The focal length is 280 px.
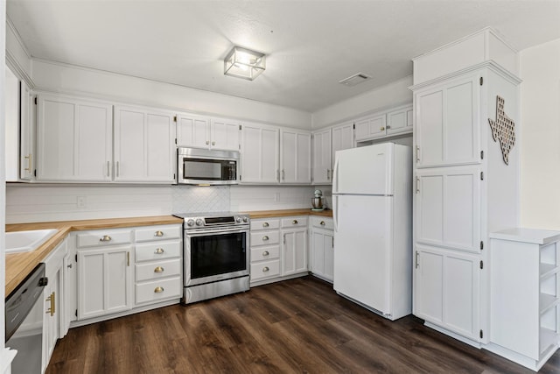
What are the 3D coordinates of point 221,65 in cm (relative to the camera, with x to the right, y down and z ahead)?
(-60, -126, 294)

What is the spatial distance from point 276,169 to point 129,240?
6.98 ft

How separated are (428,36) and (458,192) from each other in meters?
1.32

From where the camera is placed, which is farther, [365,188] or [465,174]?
[365,188]

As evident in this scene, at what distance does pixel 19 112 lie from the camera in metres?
2.34

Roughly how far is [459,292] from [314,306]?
4.55ft

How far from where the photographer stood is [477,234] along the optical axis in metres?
2.27

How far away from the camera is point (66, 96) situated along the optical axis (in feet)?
9.20

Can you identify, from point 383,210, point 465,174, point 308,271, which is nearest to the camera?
point 465,174

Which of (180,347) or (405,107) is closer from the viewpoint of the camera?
(180,347)

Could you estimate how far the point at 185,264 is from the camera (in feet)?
10.1

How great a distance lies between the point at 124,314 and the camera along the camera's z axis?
2842 mm

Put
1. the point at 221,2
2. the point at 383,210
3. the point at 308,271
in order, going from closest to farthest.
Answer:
the point at 221,2
the point at 383,210
the point at 308,271

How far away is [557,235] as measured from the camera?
7.25 ft

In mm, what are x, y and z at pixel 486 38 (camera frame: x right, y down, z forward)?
(1616, -1166, 2234)

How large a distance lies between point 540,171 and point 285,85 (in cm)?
266

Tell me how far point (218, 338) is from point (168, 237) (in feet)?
3.80

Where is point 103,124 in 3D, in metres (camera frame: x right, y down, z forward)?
(-1.85, -0.65, 2.99)

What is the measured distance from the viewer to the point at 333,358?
84.4 inches

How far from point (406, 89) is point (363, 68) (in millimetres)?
613

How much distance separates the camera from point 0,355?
658mm

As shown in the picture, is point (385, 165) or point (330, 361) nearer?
point (330, 361)

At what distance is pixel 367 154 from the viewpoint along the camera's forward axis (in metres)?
2.93
